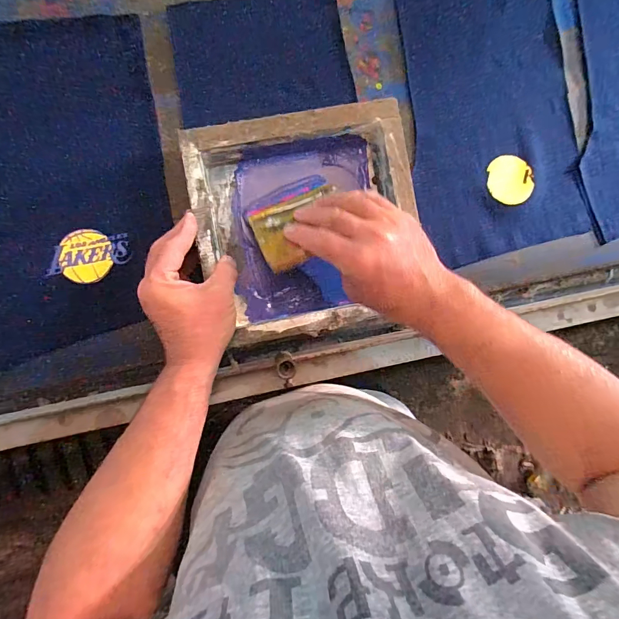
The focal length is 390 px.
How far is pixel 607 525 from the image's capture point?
0.278 m

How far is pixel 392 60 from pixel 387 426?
424 millimetres

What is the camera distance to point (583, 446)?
1.185 feet

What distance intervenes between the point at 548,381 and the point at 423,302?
0.431 ft

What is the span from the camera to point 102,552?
314 mm

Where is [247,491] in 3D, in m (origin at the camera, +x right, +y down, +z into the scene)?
(-0.055, 0.158, 0.345)

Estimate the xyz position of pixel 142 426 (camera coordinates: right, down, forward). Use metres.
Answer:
(-0.152, 0.106, 0.353)

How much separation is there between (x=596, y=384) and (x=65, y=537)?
464 mm

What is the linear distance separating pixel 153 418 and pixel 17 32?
1.484 feet

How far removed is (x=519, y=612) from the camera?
211mm

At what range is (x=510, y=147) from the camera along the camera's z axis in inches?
19.27

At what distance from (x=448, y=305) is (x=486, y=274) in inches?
7.21

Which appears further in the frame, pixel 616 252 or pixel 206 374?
pixel 616 252

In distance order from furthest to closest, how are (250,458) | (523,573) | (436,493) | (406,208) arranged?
1. (406,208)
2. (250,458)
3. (436,493)
4. (523,573)

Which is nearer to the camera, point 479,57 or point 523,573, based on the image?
point 523,573

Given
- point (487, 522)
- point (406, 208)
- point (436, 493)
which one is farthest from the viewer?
point (406, 208)

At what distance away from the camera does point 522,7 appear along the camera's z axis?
0.486 metres

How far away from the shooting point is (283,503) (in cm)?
31.2

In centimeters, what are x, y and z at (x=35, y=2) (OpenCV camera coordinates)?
(-30.8, -34.5, 41.3)

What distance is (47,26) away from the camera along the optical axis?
41.8 cm

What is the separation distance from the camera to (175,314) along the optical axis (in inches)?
13.93

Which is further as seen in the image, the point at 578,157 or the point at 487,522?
the point at 578,157

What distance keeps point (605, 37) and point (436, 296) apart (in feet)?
1.431
